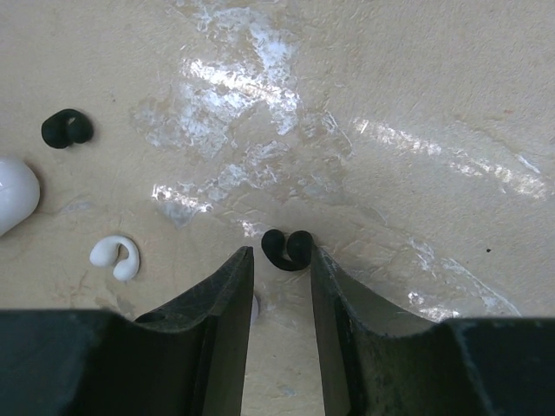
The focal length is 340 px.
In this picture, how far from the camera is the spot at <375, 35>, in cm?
roughly 15.9 cm
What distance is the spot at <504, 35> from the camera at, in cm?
roughly 14.7 cm
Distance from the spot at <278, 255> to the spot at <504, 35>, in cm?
roughly 14.3 cm
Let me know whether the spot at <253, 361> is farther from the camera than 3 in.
yes
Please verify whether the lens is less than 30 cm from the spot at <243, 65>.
yes
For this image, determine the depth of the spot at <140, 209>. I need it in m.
roughly 0.197 m
